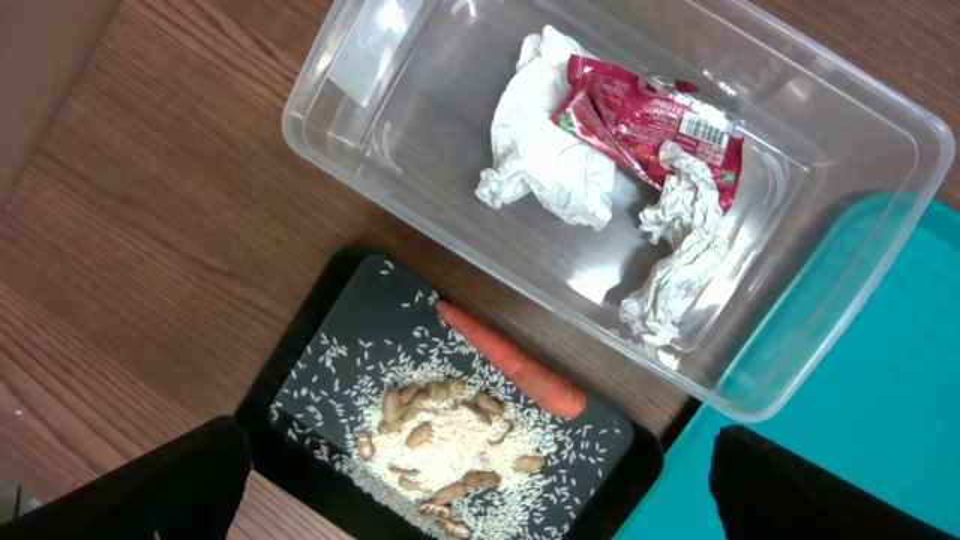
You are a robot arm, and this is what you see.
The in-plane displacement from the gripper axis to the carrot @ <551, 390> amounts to 4.9 cm right and 15.5 cm down.
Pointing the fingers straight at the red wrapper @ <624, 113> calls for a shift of 9.1 cm right and 2.7 cm up.
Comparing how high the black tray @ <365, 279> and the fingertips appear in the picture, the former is higher.
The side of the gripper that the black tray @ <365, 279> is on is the left.
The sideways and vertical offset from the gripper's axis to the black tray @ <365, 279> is 8.9 cm left and 9.7 cm down.
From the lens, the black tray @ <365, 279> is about 37.3 cm away.
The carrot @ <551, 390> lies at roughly 34.4 cm from the camera.
